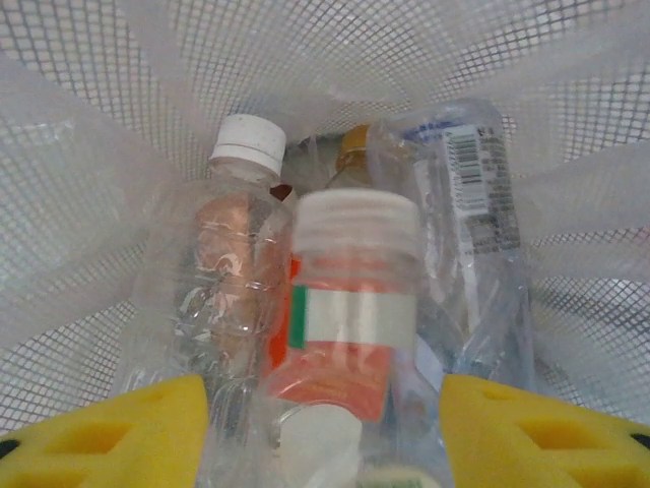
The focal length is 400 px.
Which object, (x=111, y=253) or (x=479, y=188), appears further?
(x=111, y=253)

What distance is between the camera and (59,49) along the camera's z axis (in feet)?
0.308

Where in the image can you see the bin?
(112, 71)

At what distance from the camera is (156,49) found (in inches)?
4.42

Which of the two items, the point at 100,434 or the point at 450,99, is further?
the point at 450,99

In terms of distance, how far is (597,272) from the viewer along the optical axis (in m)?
0.157

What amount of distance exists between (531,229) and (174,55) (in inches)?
6.38

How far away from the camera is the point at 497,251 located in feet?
0.476

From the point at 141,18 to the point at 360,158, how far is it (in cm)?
12.2

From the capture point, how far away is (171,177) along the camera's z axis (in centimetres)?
17.3

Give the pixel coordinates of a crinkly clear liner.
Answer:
[61, 234]

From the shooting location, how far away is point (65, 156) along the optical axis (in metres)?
0.117

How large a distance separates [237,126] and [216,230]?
0.045 meters

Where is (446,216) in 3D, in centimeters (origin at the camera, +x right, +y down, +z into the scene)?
(4.8, -1.1, 14.9)

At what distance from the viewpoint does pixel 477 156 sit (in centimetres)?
14.2

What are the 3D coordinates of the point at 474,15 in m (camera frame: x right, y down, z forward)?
(0.040, -0.060, 0.103)

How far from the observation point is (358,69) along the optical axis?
0.469 ft

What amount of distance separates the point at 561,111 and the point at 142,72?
12.7 centimetres
